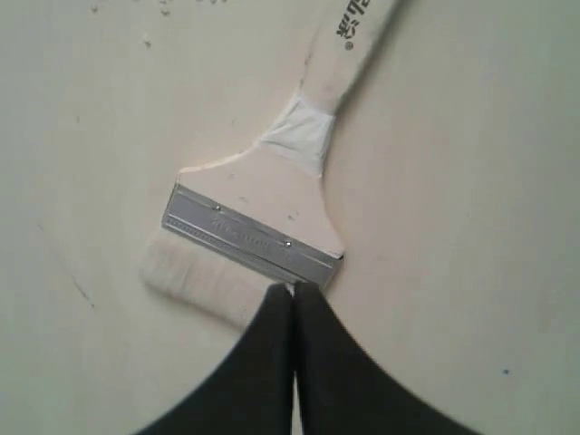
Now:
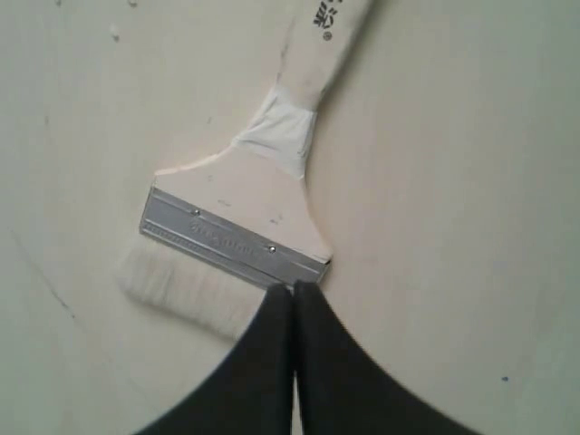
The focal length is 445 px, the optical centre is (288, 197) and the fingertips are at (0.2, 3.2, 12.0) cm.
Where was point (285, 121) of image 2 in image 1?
[305, 124]
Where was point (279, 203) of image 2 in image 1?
[297, 201]
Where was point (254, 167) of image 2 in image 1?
[274, 166]
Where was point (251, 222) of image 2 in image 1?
[269, 218]
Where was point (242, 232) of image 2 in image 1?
[260, 227]
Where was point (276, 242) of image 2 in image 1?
[292, 237]
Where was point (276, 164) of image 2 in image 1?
[296, 164]
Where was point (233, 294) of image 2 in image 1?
[249, 286]
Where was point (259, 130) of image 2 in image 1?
[281, 131]
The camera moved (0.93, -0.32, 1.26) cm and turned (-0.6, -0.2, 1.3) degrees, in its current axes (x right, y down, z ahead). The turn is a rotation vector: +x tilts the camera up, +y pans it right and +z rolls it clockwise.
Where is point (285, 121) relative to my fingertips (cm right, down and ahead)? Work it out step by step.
Match in image 1: (305, 124)
Lens distortion: small
With the camera's turn undone = (305, 124) rotated by (0.6, 0.2, -1.3) degrees = (305, 119)
Shift in x = 305 − 285 = 20 px
Pixels from centre = 305 − 288 = 17 px
Depth = (focal length × move right − pixels from centre × move ahead) ÷ shift = (445 × 0.93 − 17 × 1.26) ÷ 20 = (413.85 − 21.42) ÷ 20 = 392.43 ÷ 20 = 19.6 cm
Right of the camera = (x − centre x) × depth ÷ focal length = (285 − 288) × 19.6 ÷ 445 = -0.1 cm
Down from the camera = (y − centre y) × depth ÷ focal length = (121 − 197) × 19.6 ÷ 445 = -3.3 cm
Offset = (right, down, depth) − fingertips = (-0.1, -3.3, 19.6) − (0.2, 3.2, 12.0) = (-0.3, -6.5, 7.6) cm
Would closing now pinch that exact spot? no
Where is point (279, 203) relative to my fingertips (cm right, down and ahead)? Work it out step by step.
Match in image 1: (297, 201)
Lens distortion: small
With the camera's turn undone = (297, 201) rotated by (0.6, 0.2, -1.3) degrees = (299, 196)
Shift in x = 299 − 279 = 20 px
Pixels from centre = 299 − 288 = 11 px
Depth = (focal length × move right − pixels from centre × move ahead) ÷ shift = (445 × 0.93 − 11 × 1.26) ÷ 20 = (413.85 − 13.86) ÷ 20 = 399.99 ÷ 20 = 20.0 cm
Right of the camera = (x − centre x) × depth ÷ focal length = (279 − 288) × 20.0 ÷ 445 = -0.4 cm
Down from the camera = (y − centre y) × depth ÷ focal length = (203 − 197) × 20.0 ÷ 445 = 0.3 cm
Offset = (right, down, depth) − fingertips = (-0.4, 0.3, 20.0) − (0.2, 3.2, 12.0) = (-0.6, -2.9, 8.0) cm
Would closing now pinch that exact spot? no
